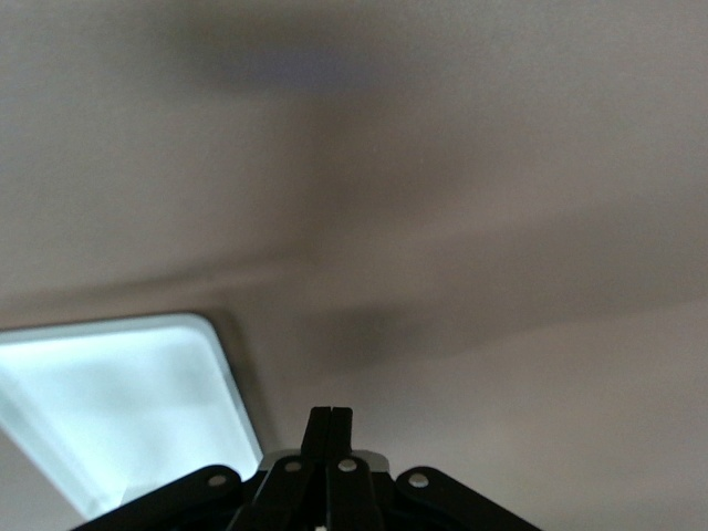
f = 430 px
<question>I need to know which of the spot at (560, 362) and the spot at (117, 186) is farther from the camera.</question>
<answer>spot at (560, 362)</answer>
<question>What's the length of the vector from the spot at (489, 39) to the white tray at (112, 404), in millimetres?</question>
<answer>209</answer>
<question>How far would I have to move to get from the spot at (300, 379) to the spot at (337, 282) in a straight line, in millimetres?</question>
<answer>56</answer>
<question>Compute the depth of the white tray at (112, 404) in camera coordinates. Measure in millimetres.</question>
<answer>193</answer>
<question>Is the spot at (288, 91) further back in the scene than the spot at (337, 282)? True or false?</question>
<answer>False.</answer>
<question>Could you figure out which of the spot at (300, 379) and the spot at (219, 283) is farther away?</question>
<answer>spot at (300, 379)</answer>
